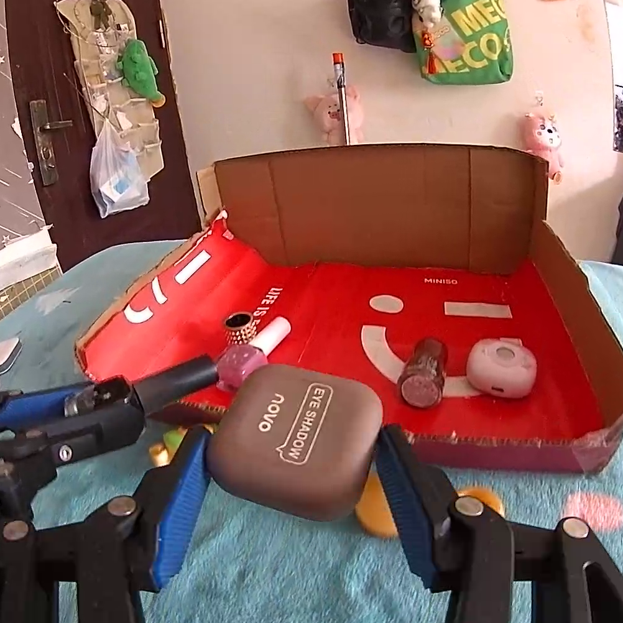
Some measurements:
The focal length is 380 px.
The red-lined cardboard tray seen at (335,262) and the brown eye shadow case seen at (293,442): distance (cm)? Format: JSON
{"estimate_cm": 34.9}

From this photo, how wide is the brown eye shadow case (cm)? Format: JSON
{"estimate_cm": 4.5}

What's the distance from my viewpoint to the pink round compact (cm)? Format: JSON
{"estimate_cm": 22.5}

